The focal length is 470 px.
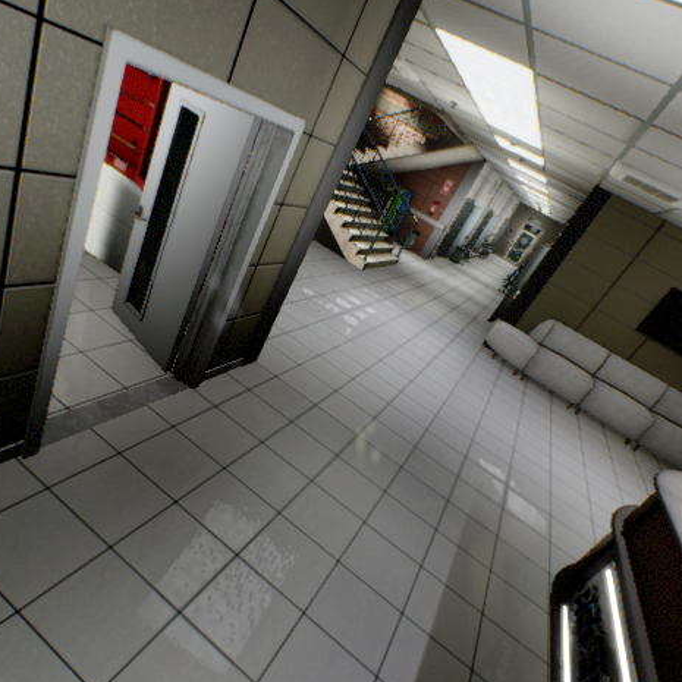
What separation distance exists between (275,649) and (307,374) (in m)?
3.02

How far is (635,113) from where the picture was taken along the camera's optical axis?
158 inches

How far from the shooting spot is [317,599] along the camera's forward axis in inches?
104

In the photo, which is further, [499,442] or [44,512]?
[499,442]

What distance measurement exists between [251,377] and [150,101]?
2.70 m

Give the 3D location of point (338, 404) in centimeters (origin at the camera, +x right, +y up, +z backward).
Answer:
(-4, -67, -479)

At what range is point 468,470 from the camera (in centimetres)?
490

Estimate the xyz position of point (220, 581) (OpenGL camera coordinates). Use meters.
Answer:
(-0.66, -1.33, -2.43)

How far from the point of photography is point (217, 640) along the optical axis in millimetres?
2152

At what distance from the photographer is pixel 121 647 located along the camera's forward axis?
1.92 meters

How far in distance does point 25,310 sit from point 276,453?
6.84 ft

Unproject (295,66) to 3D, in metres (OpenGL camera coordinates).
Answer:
(-0.28, 1.56, -2.84)

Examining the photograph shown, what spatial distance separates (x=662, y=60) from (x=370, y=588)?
3.52 metres

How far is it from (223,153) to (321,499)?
8.39ft

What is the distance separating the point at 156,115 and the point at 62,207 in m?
2.46

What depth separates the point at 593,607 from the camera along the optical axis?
3.04 metres

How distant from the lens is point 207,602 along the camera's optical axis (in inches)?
90.3

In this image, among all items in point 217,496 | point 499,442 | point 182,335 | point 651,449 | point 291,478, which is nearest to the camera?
point 217,496

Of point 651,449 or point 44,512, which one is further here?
point 651,449

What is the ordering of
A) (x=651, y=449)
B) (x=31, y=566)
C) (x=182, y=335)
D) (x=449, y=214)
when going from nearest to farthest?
(x=31, y=566) < (x=182, y=335) < (x=651, y=449) < (x=449, y=214)

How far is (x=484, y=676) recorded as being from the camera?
8.98 ft

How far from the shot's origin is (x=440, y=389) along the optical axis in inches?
257

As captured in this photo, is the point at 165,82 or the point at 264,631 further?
the point at 165,82
